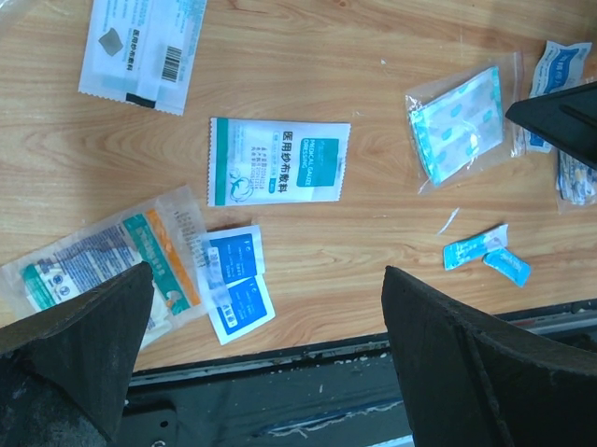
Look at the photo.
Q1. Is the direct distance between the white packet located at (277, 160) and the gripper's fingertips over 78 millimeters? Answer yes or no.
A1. yes

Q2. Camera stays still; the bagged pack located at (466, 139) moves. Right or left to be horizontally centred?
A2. left

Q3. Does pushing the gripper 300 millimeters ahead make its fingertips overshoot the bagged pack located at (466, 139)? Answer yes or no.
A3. yes

